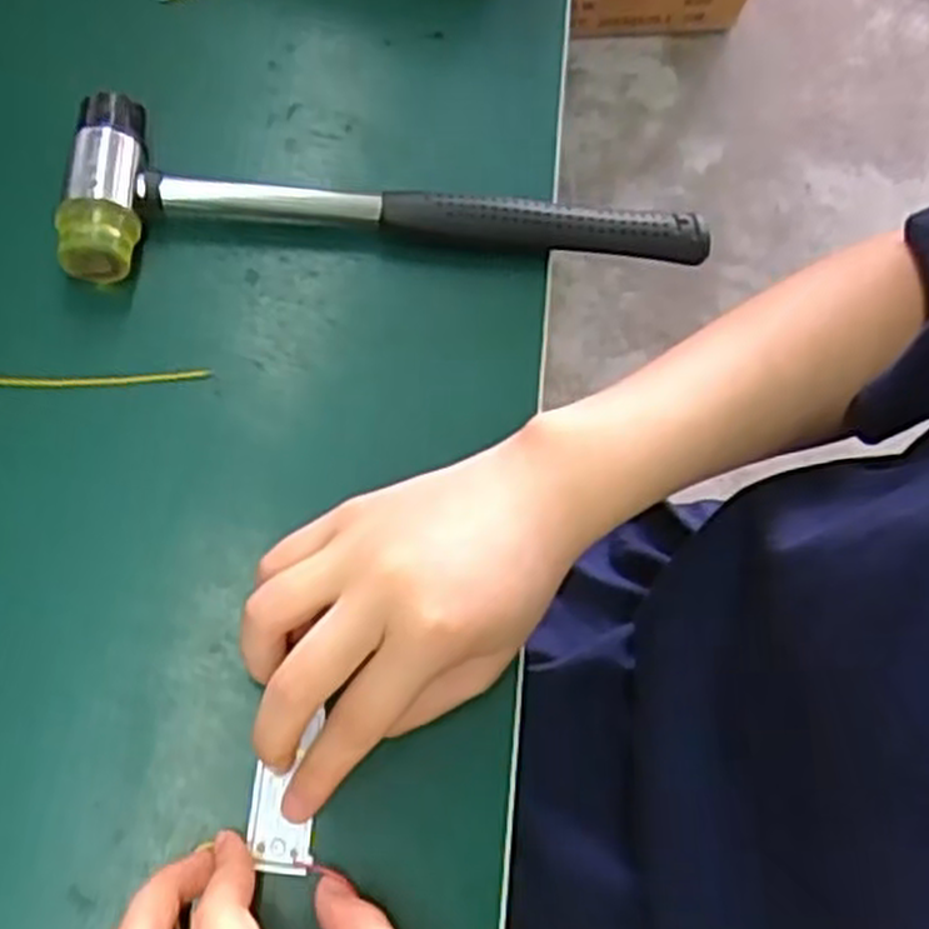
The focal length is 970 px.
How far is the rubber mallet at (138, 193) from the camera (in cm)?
37.6
